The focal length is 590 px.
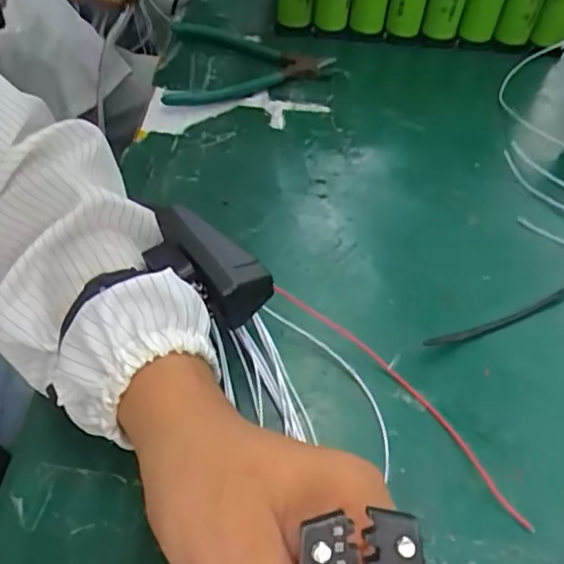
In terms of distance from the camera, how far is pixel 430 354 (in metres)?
0.351

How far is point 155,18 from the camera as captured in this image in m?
0.773

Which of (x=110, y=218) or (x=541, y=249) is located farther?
(x=541, y=249)

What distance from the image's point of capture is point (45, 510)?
28.7 centimetres

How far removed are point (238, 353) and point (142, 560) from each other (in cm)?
11.5

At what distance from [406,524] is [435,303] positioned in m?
0.225

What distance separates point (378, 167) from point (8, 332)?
284 mm

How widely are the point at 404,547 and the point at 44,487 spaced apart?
0.667ft

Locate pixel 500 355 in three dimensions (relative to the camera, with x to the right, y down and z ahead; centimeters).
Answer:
(13.2, 4.5, 35.8)

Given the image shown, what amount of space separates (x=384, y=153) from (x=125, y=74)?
387mm

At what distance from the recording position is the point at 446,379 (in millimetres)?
344

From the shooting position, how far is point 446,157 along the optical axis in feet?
1.578

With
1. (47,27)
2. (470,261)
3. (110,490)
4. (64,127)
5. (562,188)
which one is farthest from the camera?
(47,27)

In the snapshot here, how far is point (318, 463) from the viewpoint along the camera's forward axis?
205mm

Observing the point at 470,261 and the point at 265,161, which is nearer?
the point at 470,261

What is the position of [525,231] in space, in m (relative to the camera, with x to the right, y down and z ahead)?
(0.175, -0.036, 0.427)

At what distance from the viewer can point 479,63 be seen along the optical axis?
0.556m

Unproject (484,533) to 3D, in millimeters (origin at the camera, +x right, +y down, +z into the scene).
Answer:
(100, 124, 293)

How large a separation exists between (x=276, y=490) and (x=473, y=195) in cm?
31.3

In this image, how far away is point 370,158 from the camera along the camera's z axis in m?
0.452

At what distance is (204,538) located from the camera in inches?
7.68

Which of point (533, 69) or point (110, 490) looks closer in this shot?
point (110, 490)

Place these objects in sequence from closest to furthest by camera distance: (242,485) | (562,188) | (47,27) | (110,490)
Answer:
(242,485) < (110,490) < (562,188) < (47,27)
